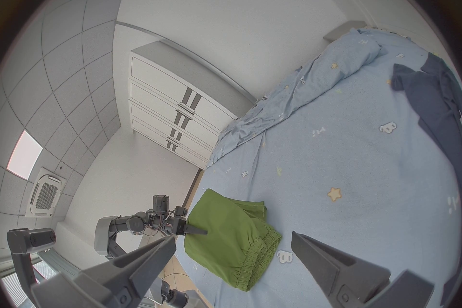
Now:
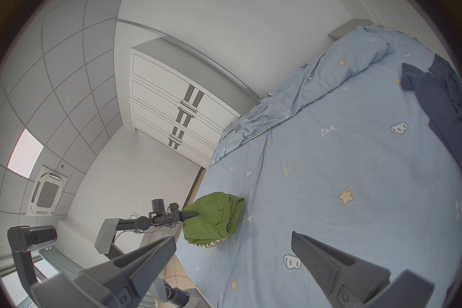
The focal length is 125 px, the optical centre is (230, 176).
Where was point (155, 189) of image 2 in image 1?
[155, 189]
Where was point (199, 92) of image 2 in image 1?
[197, 94]
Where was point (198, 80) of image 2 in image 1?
[196, 83]
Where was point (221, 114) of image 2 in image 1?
[218, 116]
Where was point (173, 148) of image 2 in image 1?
[171, 149]
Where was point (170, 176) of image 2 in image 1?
[168, 178]
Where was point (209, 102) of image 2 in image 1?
[207, 105]
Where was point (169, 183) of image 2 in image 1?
[167, 185]
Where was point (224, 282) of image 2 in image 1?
[221, 279]
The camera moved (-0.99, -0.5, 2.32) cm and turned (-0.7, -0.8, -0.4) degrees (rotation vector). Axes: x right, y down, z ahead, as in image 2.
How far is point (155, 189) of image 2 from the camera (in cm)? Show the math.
Match in image 1: (155, 189)
Lens distortion: too large to triangulate
Depth by eye ≈ 305.7 cm
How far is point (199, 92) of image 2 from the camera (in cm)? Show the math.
Match in image 1: (197, 94)
Lens distortion: too large to triangulate
Depth by eye ≈ 116.6 cm
